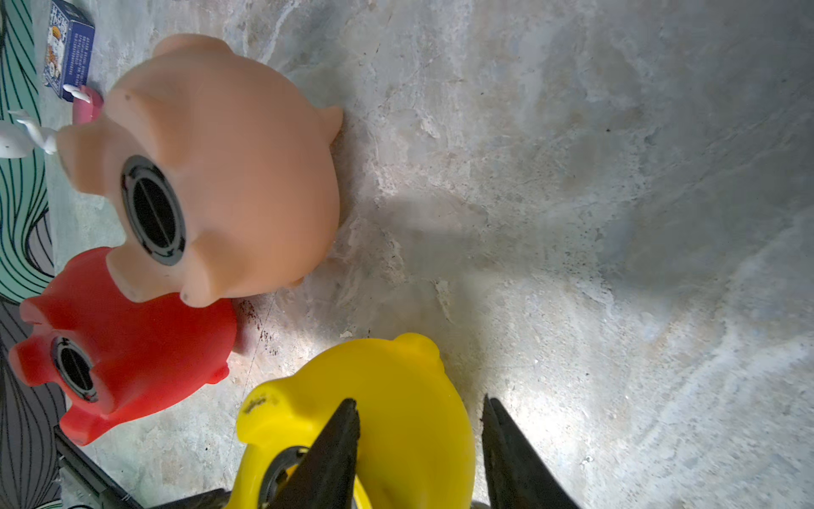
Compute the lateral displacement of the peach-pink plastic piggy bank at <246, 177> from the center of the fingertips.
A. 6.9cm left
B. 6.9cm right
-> A.
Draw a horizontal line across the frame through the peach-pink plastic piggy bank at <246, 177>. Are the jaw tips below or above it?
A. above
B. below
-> B.
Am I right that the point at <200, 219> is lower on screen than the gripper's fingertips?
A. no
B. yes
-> A.
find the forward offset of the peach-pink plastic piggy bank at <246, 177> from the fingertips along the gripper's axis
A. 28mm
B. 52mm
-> B.
